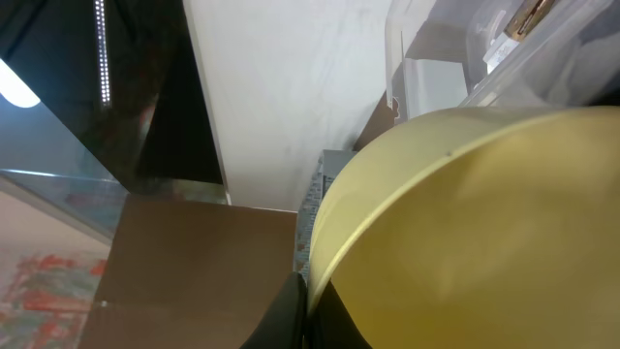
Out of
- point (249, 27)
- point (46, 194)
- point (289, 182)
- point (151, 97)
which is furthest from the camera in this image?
point (46, 194)

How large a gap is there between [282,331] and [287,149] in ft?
2.705

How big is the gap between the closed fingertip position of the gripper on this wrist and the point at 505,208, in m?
0.094

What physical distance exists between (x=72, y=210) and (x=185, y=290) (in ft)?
2.992

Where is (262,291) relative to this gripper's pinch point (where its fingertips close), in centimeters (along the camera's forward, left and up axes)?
(108.7, 17.0, -40.7)

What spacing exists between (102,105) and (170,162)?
28.7 centimetres

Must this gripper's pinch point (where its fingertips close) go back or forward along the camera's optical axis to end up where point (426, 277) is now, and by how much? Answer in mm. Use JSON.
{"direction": "forward", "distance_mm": 48}

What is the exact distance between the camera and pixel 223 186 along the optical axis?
117.1 centimetres

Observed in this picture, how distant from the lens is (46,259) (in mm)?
2117

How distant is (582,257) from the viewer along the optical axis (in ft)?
0.404

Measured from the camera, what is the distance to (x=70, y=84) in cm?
80.1

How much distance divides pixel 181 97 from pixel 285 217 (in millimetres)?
705

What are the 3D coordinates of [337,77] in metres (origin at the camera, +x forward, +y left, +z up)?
(0.612, -0.059, 0.188)

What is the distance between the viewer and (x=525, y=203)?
0.422 ft

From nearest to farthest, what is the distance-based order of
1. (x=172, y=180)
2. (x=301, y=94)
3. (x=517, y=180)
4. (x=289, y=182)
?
1. (x=517, y=180)
2. (x=301, y=94)
3. (x=289, y=182)
4. (x=172, y=180)

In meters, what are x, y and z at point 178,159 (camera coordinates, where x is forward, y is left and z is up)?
(1.059, 0.434, 0.048)

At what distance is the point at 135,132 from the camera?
94.7 cm

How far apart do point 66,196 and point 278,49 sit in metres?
1.597

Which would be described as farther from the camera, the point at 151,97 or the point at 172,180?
the point at 172,180

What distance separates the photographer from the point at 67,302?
201.2cm

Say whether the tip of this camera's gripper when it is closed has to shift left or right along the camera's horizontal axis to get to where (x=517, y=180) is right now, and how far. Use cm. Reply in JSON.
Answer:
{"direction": "right", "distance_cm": 8.4}

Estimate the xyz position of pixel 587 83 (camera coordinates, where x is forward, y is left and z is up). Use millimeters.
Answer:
(167, -150, 48)

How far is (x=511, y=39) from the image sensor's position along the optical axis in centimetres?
23.4

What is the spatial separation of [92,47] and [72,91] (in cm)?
21.9

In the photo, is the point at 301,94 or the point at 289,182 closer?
the point at 301,94

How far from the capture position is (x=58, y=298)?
2.017m

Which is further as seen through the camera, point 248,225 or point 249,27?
point 248,225
